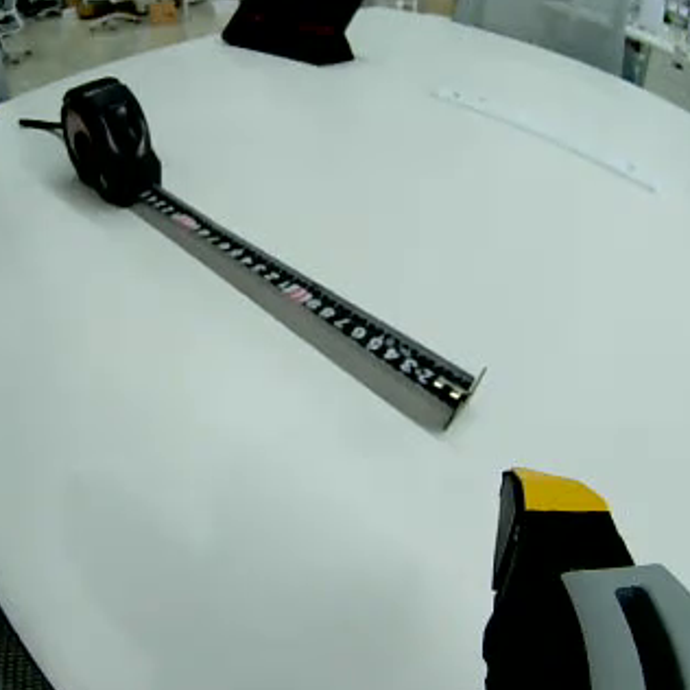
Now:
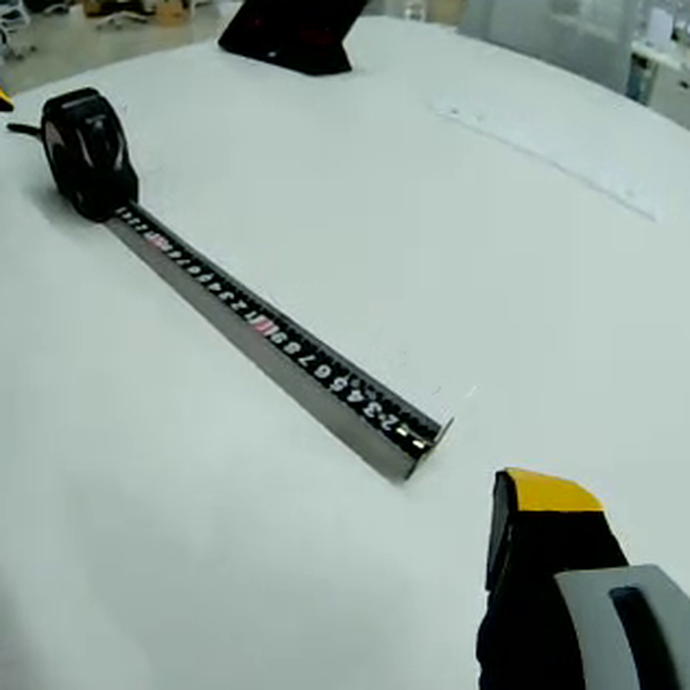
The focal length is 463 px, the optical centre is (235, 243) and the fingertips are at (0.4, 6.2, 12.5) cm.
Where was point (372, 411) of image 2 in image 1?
[408, 367]
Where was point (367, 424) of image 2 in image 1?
[405, 378]
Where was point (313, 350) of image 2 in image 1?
[347, 314]
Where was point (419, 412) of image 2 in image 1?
[452, 365]
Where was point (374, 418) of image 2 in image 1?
[411, 372]
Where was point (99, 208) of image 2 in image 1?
[123, 193]
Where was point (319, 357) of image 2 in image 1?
[354, 319]
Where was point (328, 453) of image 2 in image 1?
[362, 411]
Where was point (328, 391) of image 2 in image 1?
[365, 350]
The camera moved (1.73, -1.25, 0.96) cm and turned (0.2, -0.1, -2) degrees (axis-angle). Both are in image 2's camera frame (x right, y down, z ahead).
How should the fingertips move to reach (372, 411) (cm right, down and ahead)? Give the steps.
In image 1: (408, 367)
Lens distortion: too large to triangulate
Depth by eye ≈ 18.1 cm
Right of the camera ≈ 5.8 cm
Down from the camera ≈ 7.1 cm
Offset = (right, down, depth) − fingertips = (5.8, 7.1, 18.1) − (0.4, 6.2, 12.5) = (5.4, 0.9, 5.6) cm
Would closing now pinch that exact spot? no
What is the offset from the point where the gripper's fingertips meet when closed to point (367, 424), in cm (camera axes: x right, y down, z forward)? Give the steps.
In image 1: (405, 378)
Lens distortion: too large to triangulate
Depth by eye ≈ 17.4 cm
Right of the camera ≈ 5.4 cm
Down from the camera ≈ 7.4 cm
Offset = (right, down, depth) − fingertips = (5.4, 7.4, 17.4) − (0.4, 6.2, 12.5) = (5.0, 1.2, 4.9) cm
Would closing now pinch that exact spot? no
